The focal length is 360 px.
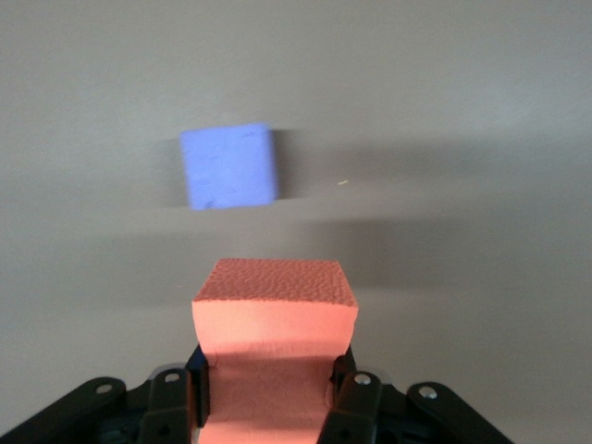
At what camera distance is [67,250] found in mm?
336

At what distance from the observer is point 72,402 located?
0.10m

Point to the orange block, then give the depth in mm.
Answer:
[275,305], 132 mm

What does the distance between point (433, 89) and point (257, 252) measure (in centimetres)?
21.1

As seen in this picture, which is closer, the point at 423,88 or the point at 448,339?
the point at 423,88

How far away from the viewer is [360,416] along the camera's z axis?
91 mm

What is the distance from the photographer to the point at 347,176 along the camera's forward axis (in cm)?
32.0

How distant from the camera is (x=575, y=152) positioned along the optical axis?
31.5 cm

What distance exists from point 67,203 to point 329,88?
0.846 ft

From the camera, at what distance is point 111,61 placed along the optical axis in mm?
300

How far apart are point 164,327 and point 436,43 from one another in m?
0.36

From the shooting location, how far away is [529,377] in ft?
1.19

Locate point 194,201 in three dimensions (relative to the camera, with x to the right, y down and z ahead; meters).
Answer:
(-0.077, -0.018, 0.266)

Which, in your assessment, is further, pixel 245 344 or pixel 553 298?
pixel 553 298

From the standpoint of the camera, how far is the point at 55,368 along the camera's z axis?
1.189 ft

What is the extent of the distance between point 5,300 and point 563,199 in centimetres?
53.7

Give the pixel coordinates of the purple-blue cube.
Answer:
(229, 166)

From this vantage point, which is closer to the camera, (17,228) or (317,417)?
(317,417)

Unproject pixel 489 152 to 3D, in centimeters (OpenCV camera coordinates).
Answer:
(16.9, -6.5, 31.5)
